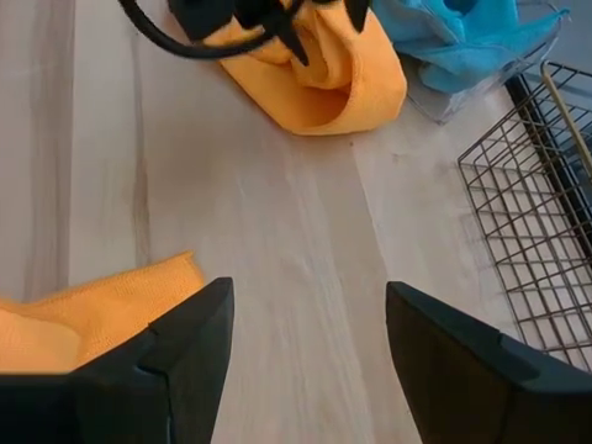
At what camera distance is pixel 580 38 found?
3134 mm

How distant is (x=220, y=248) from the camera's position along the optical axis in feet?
0.902

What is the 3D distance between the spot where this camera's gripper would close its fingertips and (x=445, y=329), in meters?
0.039

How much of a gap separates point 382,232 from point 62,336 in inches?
9.98

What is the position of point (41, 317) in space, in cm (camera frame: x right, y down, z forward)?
(-11.7, 4.4, 17.6)

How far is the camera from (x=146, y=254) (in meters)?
0.250

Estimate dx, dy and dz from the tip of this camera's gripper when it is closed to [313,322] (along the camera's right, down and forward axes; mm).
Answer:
(7, 52, 174)

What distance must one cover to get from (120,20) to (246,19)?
134 mm

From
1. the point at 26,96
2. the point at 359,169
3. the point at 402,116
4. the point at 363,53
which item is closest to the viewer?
the point at 26,96

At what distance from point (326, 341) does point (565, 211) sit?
37.9 centimetres

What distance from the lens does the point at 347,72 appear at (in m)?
0.333

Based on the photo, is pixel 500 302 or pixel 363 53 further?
pixel 500 302

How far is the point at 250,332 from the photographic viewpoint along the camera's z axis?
260 millimetres

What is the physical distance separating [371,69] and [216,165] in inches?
5.72

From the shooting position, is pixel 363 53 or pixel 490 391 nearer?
pixel 490 391

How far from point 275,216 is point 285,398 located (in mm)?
129

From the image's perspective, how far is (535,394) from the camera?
0.185 feet

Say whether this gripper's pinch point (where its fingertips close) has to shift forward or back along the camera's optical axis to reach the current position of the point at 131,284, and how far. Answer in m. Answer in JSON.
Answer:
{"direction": "forward", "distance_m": 0.122}

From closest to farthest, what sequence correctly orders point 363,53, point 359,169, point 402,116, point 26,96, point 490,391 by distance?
point 490,391
point 26,96
point 363,53
point 359,169
point 402,116

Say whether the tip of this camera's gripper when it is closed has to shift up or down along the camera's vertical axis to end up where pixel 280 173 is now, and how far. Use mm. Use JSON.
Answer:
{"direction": "up", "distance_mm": 59}

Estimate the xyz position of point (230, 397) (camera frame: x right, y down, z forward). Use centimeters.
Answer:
(-4.0, 10.6, 23.8)

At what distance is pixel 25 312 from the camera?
0.560 feet

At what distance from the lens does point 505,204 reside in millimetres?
441

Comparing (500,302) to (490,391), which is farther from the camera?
(500,302)

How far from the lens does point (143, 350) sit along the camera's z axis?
0.208 feet

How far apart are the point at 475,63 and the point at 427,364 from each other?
423 mm

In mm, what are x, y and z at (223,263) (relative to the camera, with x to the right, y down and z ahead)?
(-50, 28, 272)
